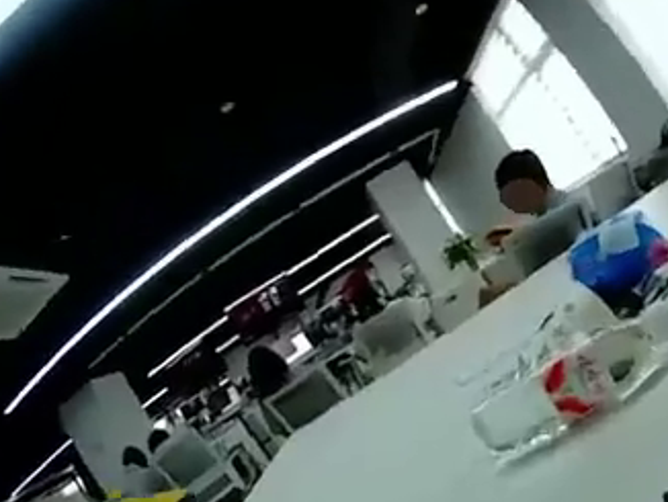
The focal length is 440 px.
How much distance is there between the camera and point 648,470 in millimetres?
168

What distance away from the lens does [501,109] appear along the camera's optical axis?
513.8cm

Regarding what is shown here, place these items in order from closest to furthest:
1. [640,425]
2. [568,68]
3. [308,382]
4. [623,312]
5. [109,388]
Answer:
[640,425] → [623,312] → [308,382] → [568,68] → [109,388]

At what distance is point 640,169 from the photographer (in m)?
2.613

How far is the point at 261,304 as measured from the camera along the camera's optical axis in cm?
443.6

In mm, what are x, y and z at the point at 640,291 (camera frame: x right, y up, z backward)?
(350, -42, -409)

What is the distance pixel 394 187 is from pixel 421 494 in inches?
220.03

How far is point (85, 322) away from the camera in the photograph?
4.738 m

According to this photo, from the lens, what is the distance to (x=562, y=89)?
3779 millimetres

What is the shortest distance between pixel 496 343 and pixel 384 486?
38.6 centimetres

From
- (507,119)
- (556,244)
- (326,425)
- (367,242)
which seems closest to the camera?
(326,425)

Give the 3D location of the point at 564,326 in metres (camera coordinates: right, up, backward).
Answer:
(0.192, -0.063, -0.323)

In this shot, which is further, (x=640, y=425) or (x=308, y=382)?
(x=308, y=382)

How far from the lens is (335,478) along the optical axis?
54.7 centimetres

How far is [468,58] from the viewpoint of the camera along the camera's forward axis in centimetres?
489.5

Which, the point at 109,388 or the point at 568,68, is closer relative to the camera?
the point at 568,68

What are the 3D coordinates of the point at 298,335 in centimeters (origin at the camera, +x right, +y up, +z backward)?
(-38.3, -84.7, -440.2)

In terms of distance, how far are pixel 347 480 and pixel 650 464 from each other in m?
0.414

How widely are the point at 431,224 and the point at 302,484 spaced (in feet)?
17.230

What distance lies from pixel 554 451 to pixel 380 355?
311.2cm

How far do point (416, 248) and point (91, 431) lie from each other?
4739 millimetres

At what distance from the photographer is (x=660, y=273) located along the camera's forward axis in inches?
17.55
